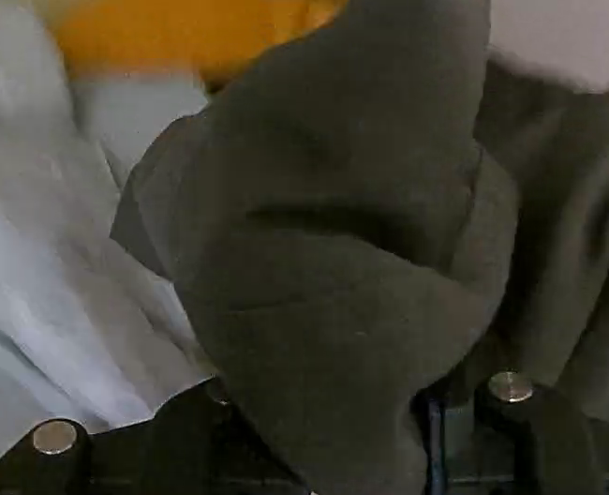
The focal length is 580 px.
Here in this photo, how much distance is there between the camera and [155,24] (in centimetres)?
70.4

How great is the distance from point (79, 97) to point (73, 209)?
232 millimetres

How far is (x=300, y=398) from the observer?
74 mm

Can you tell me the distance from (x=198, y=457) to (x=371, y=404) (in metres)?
0.02

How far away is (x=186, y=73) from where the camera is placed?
2.168 ft

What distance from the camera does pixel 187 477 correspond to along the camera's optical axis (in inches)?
2.49

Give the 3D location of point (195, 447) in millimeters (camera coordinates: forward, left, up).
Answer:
(70, 14, -26)

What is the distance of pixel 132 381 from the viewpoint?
38.1cm

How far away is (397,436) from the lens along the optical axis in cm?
7.2

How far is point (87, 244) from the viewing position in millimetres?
426

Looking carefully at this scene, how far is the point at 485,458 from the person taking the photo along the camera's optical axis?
7.1cm

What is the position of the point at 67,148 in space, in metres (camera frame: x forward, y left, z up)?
(0.505, 0.225, 0.084)

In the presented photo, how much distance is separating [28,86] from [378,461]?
0.57 m

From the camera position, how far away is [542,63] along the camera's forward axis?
77.1 cm

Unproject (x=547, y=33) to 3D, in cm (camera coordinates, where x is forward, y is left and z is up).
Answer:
(75.1, -36.0, 30.8)
